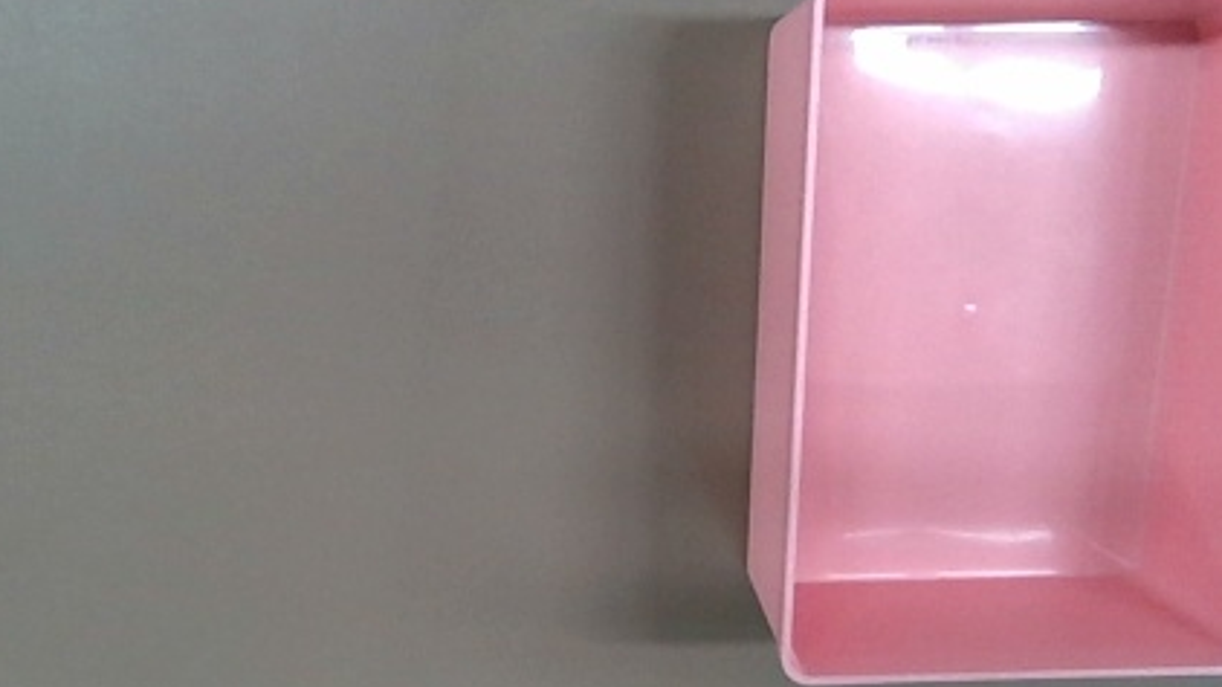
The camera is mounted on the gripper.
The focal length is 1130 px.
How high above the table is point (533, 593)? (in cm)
0.0 centimeters
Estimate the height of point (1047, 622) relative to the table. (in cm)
5.8 centimeters
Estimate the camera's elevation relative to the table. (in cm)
58.4 centimeters
